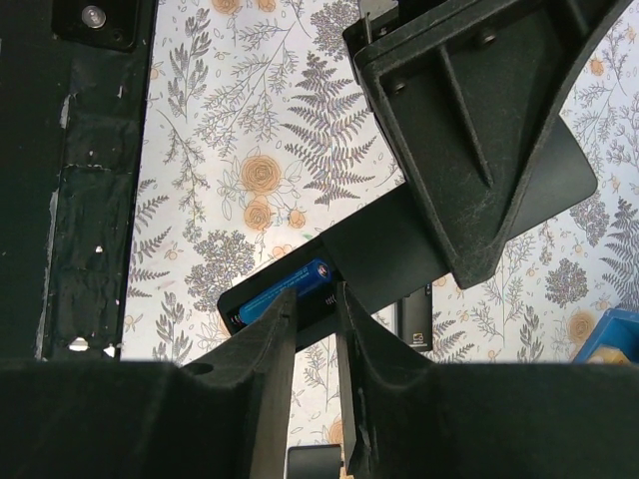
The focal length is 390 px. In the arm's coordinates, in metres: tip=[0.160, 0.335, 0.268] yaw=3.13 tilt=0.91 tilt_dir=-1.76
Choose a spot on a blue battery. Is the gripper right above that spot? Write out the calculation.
Blue battery: at (302, 277)
Where the gripper would land: (314, 293)
Error right in the picture ≈ -0.005 m
Error up in the picture ≈ 0.006 m
Picture right, in the arm's axes = (cos(yaw), sin(yaw)) = (cos(3.13), sin(3.13)) = (-1.000, 0.012)
Picture up, in the arm's axes = (-sin(yaw), cos(yaw)) = (-0.012, -1.000)
Move = error right * picture right + error up * picture up = -0.005 * (-1.000, 0.012) + 0.006 * (-0.012, -1.000) = (0.005, -0.006) m
New position = tip + move = (0.160, 0.335) + (0.005, -0.006) = (0.165, 0.329) m
Length of the move = sqrt(0.005^2 + (-0.006)^2) = 0.008 m
Lined up (within 0.02 m)? 0.008 < 0.02, so yes
